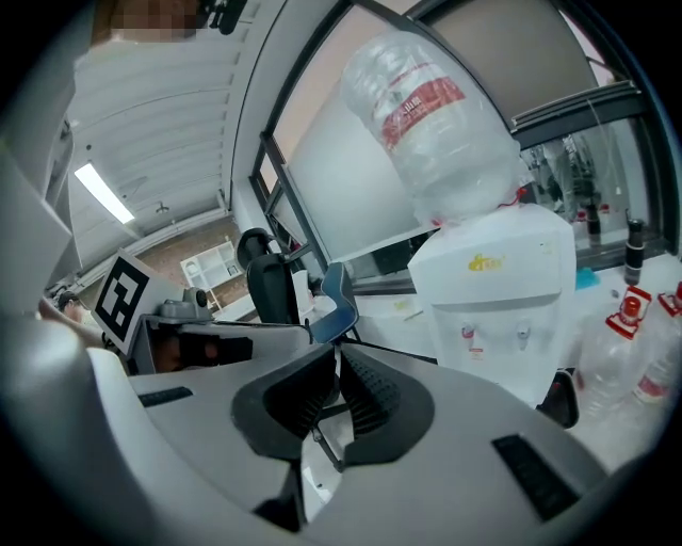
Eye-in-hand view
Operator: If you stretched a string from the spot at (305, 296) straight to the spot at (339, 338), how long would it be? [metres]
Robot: 0.629
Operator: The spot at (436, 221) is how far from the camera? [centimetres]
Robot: 30.8
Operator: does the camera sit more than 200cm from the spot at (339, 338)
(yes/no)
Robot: No.
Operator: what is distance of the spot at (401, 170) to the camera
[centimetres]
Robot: 30.1
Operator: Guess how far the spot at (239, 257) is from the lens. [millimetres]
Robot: 493
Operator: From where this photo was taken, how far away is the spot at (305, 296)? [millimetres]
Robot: 1495
